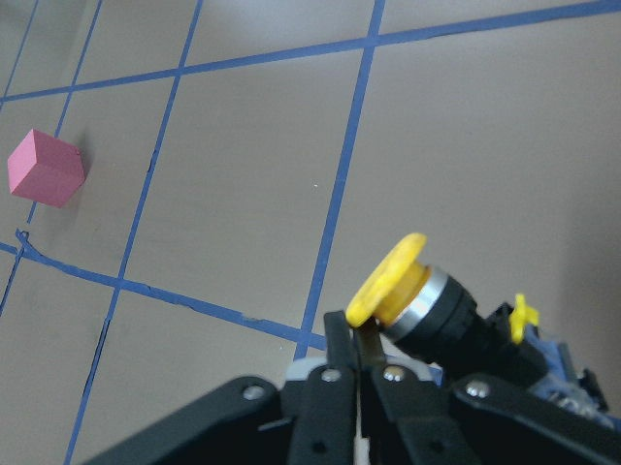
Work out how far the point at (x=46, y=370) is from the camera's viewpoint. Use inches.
19.7 in
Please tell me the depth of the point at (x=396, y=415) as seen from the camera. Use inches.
3.8 in
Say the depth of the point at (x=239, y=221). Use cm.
39.6 cm
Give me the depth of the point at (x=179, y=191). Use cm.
45.2 cm
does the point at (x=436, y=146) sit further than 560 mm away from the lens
no
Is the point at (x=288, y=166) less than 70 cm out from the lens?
yes
